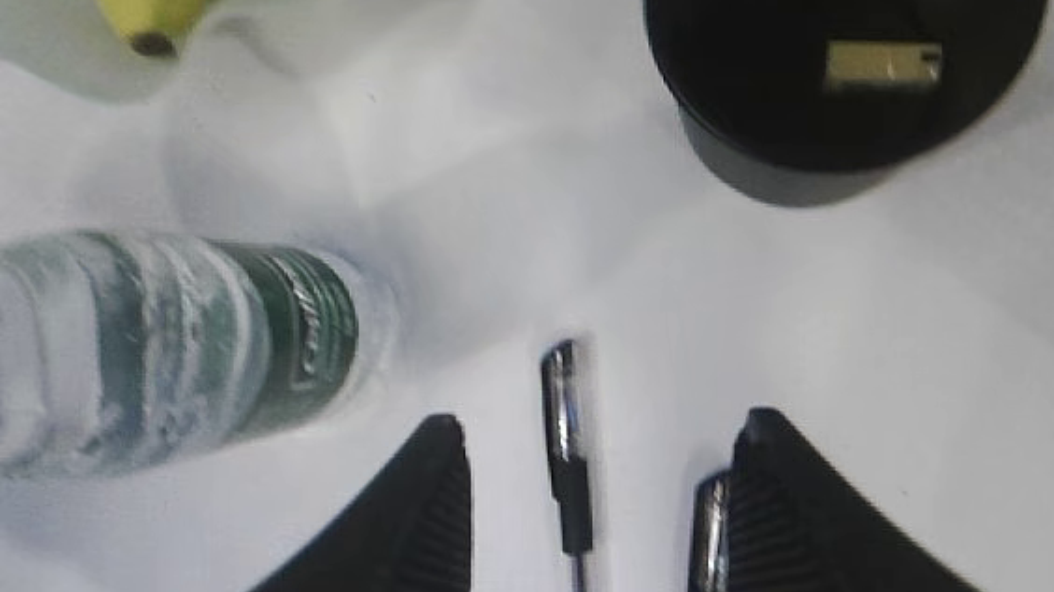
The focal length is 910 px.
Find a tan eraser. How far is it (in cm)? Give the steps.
Position in the image: (883, 64)
Edges: (826, 66), (940, 66)
Span in pixels = 940 − 826 = 114 px
Real span ≈ 3.1 cm
Distance = focal length × real span / span in pixels = 910 × 3.1 / 114 = 24.7 cm
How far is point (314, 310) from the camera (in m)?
0.26
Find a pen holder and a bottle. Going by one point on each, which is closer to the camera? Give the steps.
Pen holder: at (843, 12), depth ≈ 28.5 cm
Bottle: at (187, 346), depth ≈ 20.5 cm
Comparison: 20.5 < 28.5
Answer: bottle
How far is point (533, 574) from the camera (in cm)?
29.9
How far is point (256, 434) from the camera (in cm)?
24.9
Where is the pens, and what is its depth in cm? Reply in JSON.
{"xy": [572, 480], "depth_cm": 29.0}
